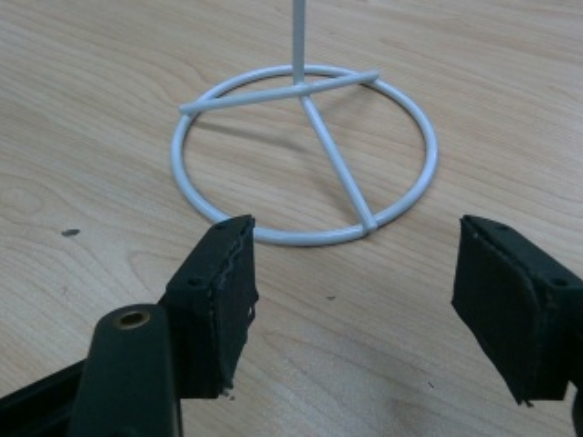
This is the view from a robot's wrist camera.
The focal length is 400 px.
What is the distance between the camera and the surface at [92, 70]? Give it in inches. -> About 10.2 in.
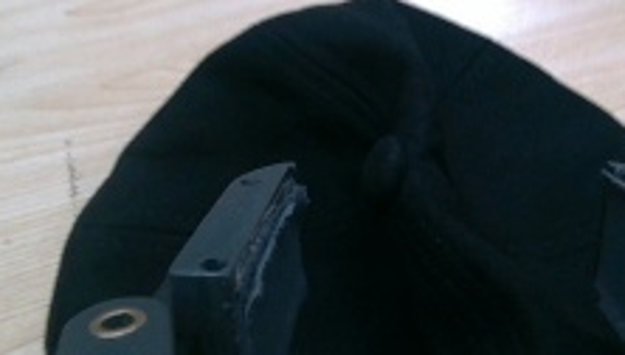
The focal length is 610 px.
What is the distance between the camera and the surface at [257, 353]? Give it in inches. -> About 3.1 in.
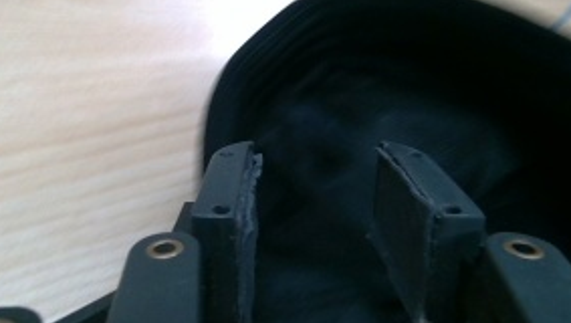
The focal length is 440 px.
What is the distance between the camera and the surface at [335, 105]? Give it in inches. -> About 8.5 in.
